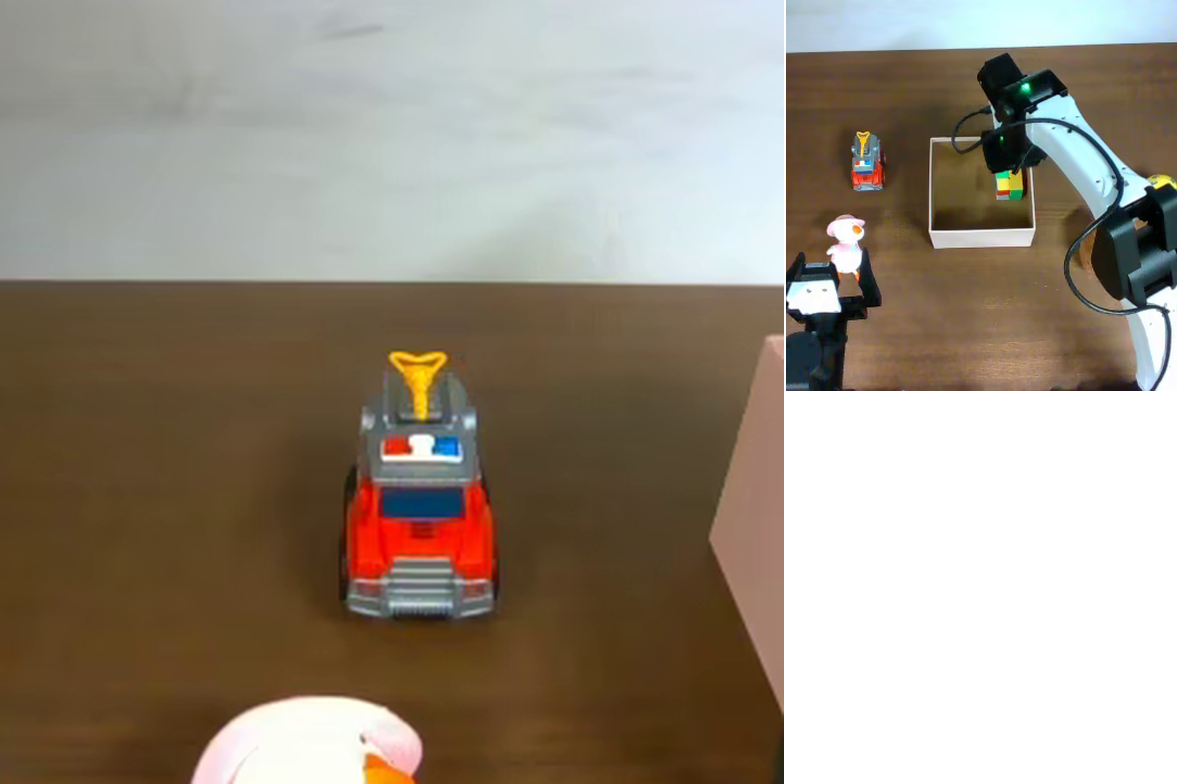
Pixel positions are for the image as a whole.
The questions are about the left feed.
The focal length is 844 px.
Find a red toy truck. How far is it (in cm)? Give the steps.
Location: (422, 521)
Endpoints: (420, 353), (420, 614)
Size in pixels = 614 - 353 = 261 px
Actual size ≈ 10.9 cm
Depth = focal length * actual size / size in pixels = 844 * 10.9 / 261 = 35.2 cm
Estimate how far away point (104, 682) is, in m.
0.318
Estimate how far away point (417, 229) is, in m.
0.608
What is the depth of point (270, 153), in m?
0.583
